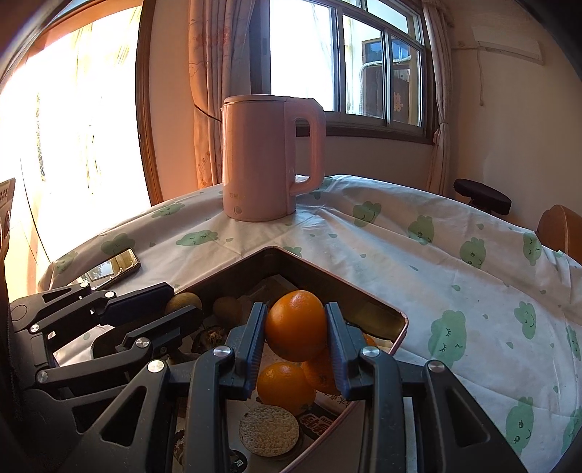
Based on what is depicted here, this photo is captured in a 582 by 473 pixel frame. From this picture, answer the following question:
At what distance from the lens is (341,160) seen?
131.8cm

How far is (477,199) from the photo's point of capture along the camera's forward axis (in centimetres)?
136.5

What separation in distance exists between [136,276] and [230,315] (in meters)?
0.175

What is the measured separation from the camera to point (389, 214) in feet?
1.104

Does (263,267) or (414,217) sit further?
(414,217)

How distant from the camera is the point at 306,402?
11.2 cm

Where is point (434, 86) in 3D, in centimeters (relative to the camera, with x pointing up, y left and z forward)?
(156.3, -133.9, 136.6)

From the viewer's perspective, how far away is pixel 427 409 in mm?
49

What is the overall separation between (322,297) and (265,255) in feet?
0.226

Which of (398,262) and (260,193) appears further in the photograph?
(260,193)

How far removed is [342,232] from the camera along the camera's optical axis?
1.076ft

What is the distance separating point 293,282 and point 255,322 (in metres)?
0.127

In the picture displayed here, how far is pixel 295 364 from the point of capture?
0.439 ft

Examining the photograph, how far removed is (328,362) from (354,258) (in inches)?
7.34

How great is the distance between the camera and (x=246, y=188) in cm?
35.3

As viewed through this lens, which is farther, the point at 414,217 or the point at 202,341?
the point at 414,217

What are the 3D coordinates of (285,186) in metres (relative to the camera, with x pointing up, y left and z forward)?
(0.108, 0.013, 0.368)

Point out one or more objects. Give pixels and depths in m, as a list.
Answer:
- orange (295, 326): 0.101 m
- pale round disc (268, 429): 0.090 m
